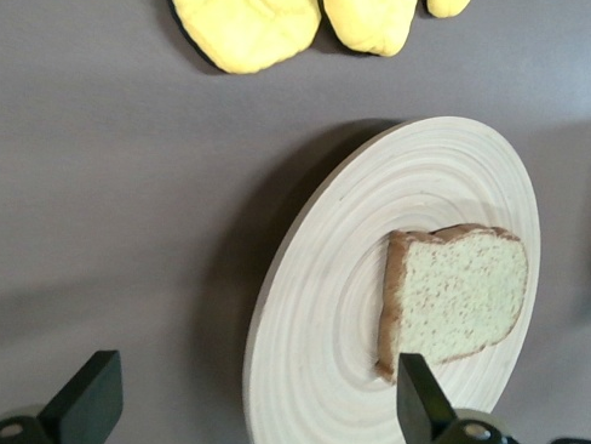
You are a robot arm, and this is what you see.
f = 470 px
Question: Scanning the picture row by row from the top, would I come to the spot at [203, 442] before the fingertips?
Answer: no

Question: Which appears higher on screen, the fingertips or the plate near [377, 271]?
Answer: the plate near [377, 271]

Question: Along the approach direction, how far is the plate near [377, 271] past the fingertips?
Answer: 181 millimeters

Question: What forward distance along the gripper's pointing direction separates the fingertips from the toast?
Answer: 203 millimeters

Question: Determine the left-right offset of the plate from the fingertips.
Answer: right by 75 millimeters

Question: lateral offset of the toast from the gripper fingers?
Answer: right by 147 millimeters

